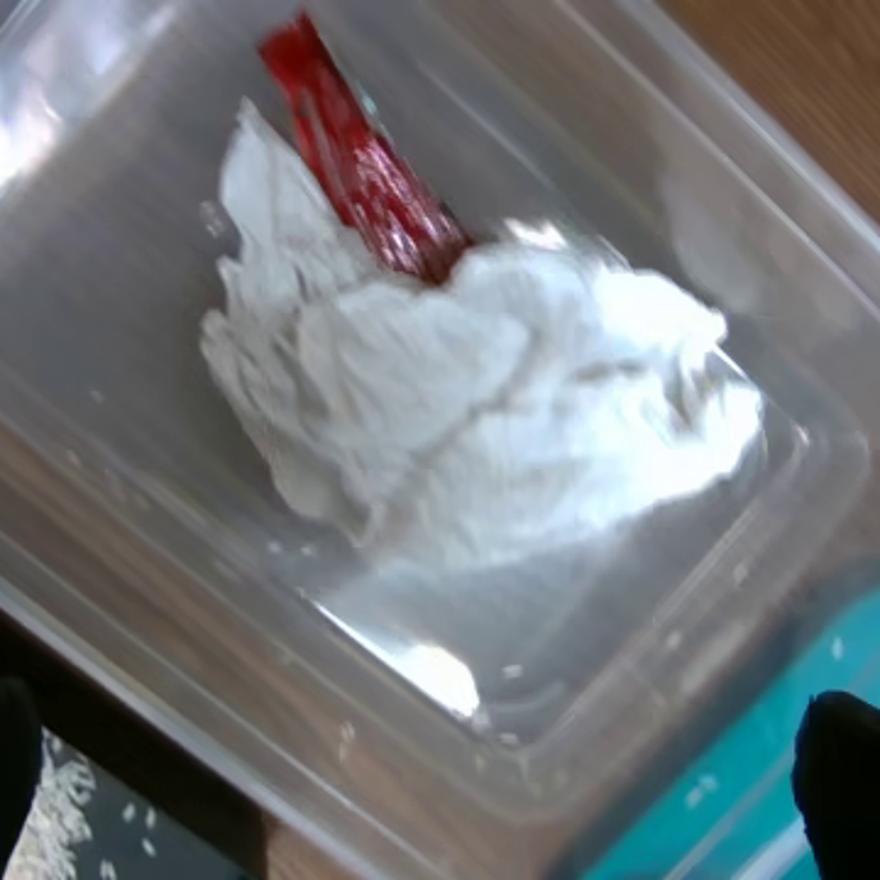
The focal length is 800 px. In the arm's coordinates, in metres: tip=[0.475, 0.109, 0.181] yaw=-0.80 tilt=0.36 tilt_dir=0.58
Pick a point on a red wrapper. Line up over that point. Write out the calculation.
Red wrapper: pixel (387, 206)
Where the gripper would land: (382, 512)
Offset right in the picture ≈ 0.001 m
Offset up in the picture ≈ 0.086 m
Picture right, in the arm's axes = (cos(yaw), sin(yaw)) = (cos(-0.80), sin(-0.80)) = (0.697, -0.717)
Picture up, in the arm's axes = (-sin(yaw), cos(yaw)) = (0.717, 0.697)
Move = offset right * picture right + offset up * picture up = 0.001 * (0.697, -0.717) + 0.086 * (0.717, 0.697) = (0.062, 0.059) m
Goal = tip + move = (0.475, 0.109) + (0.062, 0.059) = (0.537, 0.168) m
Length of the move = sqrt(0.062^2 + 0.059^2) = 0.086 m
Already lined up (within 0.02 m)? 0.086 >= 0.02, so no
